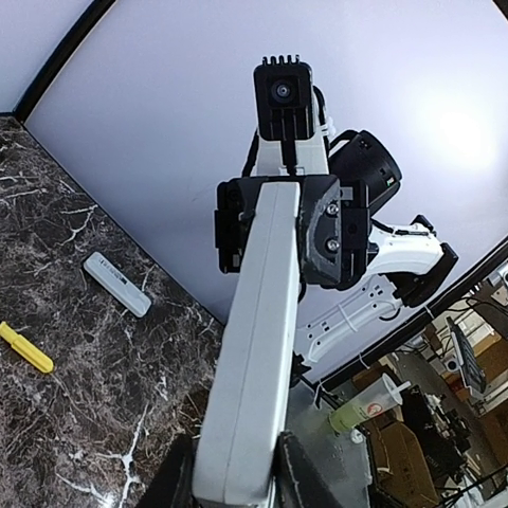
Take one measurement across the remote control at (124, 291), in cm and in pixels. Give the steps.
Real size ≈ 13.0 cm
Opposite edges: (89, 258), (146, 311)
Apparent size = √((146 - 89)² + (311 - 258)²) = 78 px
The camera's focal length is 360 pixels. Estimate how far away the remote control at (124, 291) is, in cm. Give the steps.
Depth = focal length × real size / apparent size = 360 × 13.0 / 78 = 60.0 cm
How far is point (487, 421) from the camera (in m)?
3.700
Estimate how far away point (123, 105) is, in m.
0.712
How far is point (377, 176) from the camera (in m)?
0.288
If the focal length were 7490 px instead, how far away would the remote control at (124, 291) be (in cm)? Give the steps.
Depth = focal length × real size / apparent size = 7490 × 13.0 / 78 = 1248.3 cm
